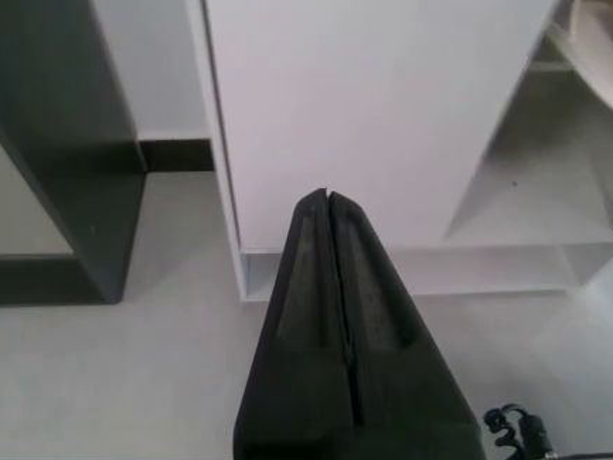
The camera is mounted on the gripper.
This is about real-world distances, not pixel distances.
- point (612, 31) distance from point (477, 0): 16.9 centimeters
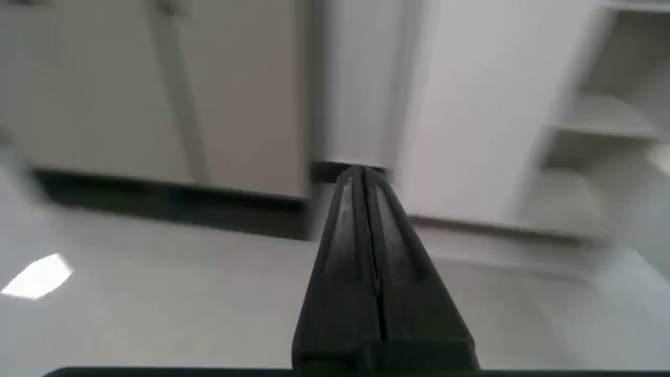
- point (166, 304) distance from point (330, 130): 58.1 centimeters
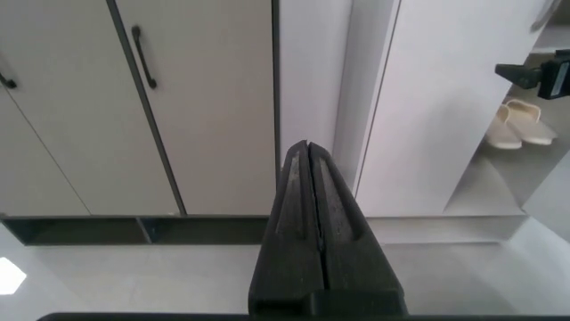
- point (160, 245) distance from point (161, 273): 8.6 centimeters
